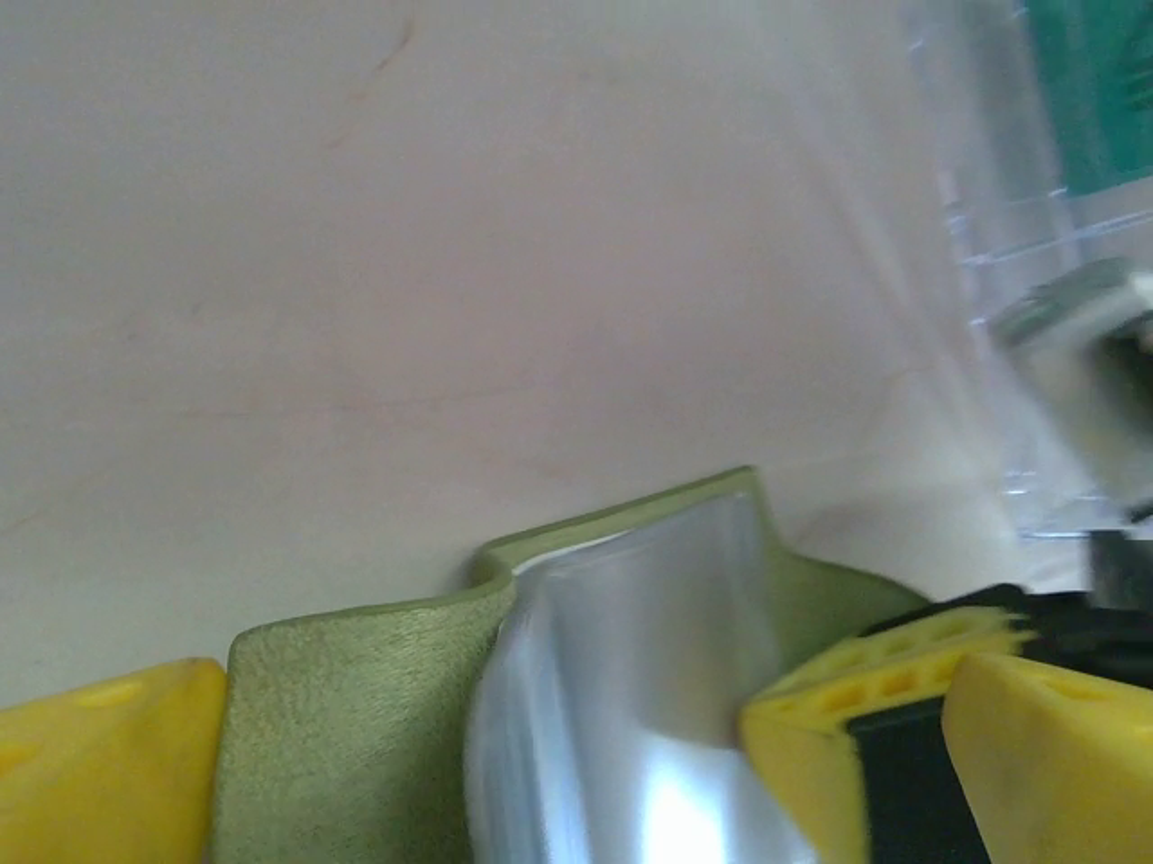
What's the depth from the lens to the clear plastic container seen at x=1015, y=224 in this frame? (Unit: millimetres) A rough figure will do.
251 millimeters
